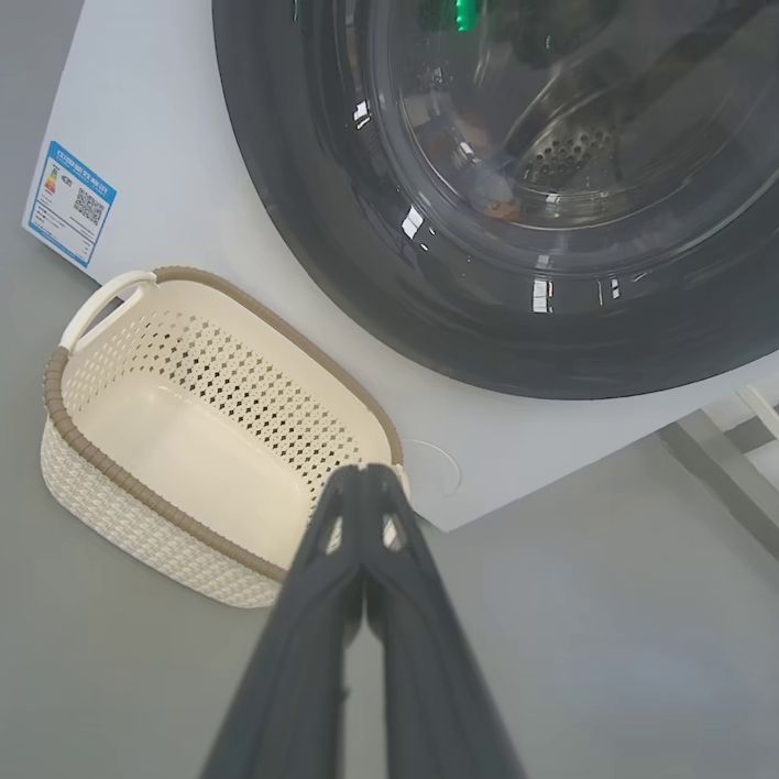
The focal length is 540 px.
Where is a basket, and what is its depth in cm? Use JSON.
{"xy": [209, 416], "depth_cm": 55.3}
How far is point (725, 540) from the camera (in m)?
1.32
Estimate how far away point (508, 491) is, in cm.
58.6
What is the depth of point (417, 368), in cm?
50.4
